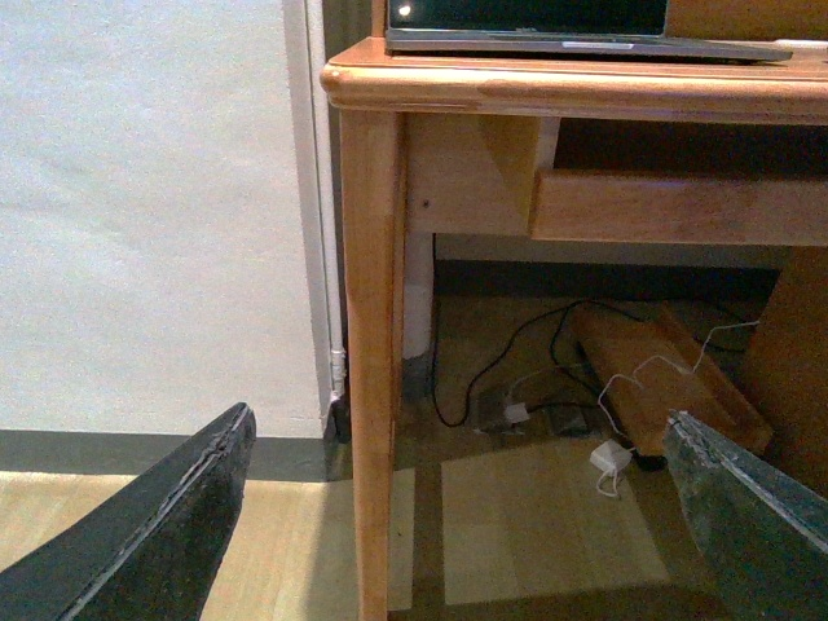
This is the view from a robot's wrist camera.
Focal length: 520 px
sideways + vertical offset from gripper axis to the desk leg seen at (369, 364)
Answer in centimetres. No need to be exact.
Shift 5 cm left and 19 cm down.
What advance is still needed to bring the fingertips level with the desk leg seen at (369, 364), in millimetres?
Approximately 295 mm.
